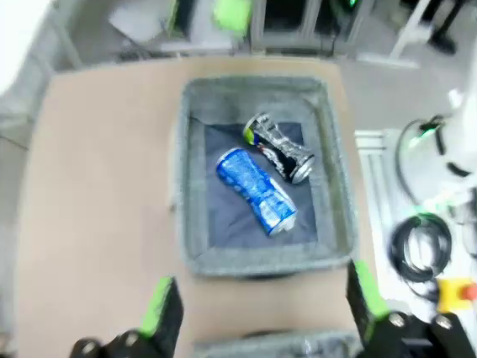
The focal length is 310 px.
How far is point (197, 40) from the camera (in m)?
1.592
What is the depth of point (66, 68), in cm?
159.2
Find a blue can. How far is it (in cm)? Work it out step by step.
Location: (256, 190)
Opposite edges: (225, 152), (290, 229)
Span in pixels = sqrt((290 - 225)^2 + (229 - 152)^2) = 101 px
True span: about 14.0 cm
Depth = focal length * true span / span in pixels = 310 * 14.0 / 101 = 43.0 cm
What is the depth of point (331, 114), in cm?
42.4
